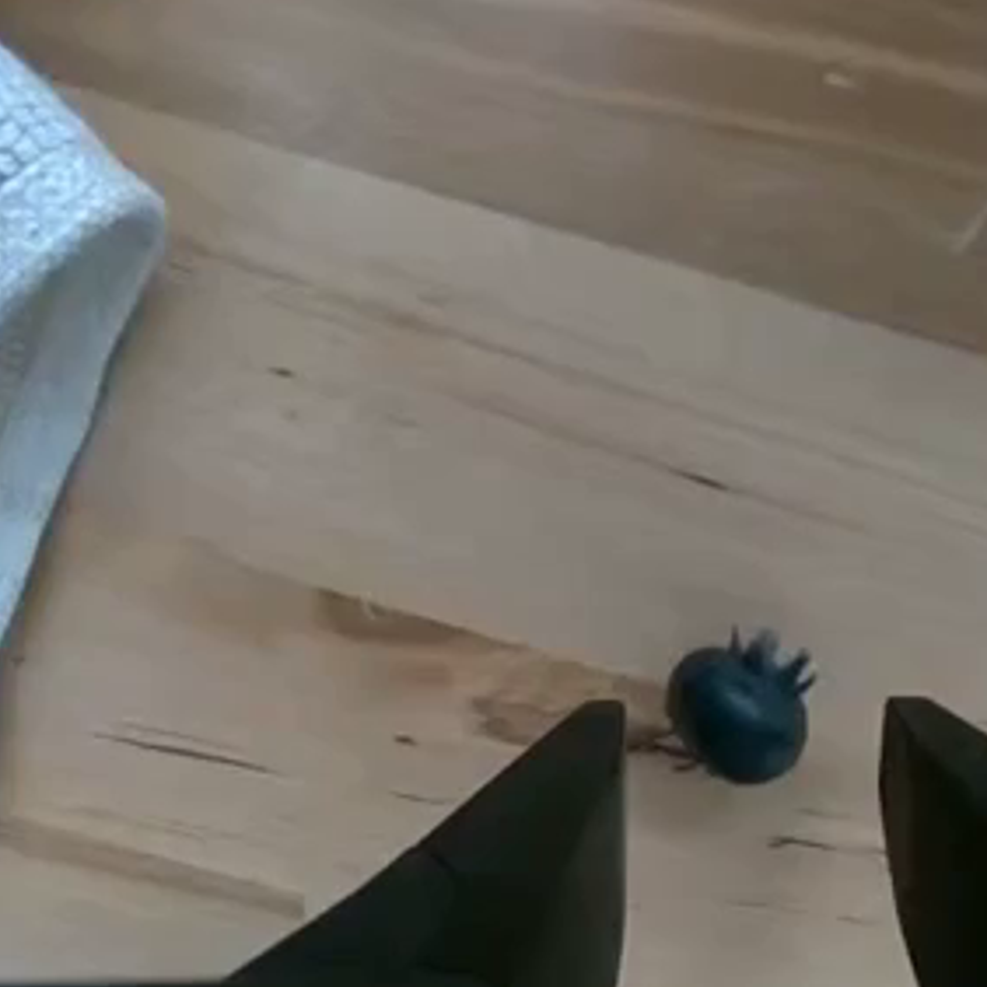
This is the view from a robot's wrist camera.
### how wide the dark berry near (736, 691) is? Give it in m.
0.013m

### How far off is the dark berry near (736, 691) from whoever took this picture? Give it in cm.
11.3cm

